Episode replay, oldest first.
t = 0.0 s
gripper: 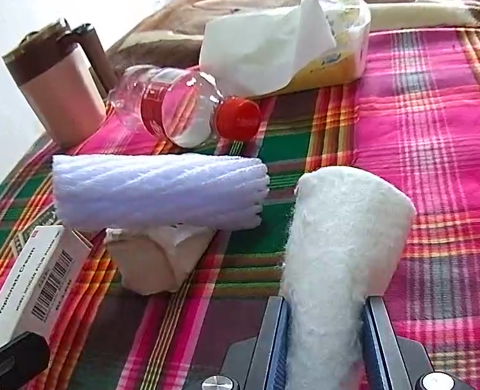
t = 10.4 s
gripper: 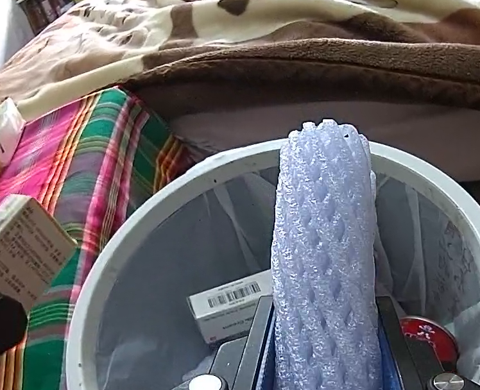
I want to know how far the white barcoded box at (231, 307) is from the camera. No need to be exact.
I'd estimate 25 centimeters.

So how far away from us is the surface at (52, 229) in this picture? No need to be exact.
13 centimeters from the camera.

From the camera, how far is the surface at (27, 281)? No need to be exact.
Approximately 13 centimeters.

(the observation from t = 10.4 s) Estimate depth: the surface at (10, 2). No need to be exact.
Depth: 194 centimeters.

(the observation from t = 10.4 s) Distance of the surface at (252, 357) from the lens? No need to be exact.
Its depth is about 9 centimeters.

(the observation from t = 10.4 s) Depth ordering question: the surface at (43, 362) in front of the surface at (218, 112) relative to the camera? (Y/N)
Y.

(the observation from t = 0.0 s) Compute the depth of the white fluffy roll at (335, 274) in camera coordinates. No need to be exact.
That's 11 centimeters.

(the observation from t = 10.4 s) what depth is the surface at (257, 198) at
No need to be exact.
Its depth is about 28 centimeters.

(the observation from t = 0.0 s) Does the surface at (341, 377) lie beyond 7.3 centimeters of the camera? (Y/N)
Y.

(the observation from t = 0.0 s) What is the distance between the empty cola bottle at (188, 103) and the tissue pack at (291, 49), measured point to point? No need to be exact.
roughly 9 centimeters

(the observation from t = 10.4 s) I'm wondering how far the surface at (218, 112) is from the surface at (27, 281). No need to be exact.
I get 40 centimeters.

